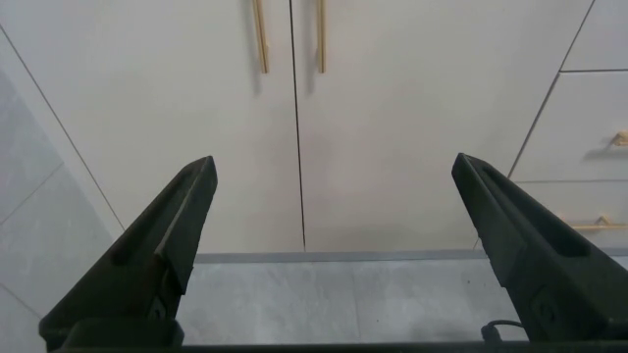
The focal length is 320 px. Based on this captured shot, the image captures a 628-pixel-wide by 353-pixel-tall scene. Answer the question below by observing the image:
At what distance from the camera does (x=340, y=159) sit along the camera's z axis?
58.9cm

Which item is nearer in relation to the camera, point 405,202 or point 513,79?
point 513,79

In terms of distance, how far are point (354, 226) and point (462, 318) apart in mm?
344

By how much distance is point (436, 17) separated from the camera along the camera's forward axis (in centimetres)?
43.5

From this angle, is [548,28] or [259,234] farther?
[259,234]

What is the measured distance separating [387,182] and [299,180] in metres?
0.170

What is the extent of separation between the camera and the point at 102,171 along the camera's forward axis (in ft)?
1.953

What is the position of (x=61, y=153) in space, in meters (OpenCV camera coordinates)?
(-0.444, -0.049, 0.569)

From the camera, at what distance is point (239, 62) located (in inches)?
18.48

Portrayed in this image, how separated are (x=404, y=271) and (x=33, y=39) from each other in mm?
861

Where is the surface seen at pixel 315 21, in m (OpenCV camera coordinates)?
(0.006, -0.218, 0.435)

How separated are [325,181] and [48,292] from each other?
20.63 inches

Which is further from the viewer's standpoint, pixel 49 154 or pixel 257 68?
pixel 49 154

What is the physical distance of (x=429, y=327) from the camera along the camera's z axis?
72.9 cm

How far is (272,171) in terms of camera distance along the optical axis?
60.3cm

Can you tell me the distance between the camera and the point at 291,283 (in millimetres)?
817

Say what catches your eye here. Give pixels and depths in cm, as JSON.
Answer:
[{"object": "cabinet doors", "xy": [289, 108], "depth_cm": 52.0}]

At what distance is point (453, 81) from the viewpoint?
1.628 feet
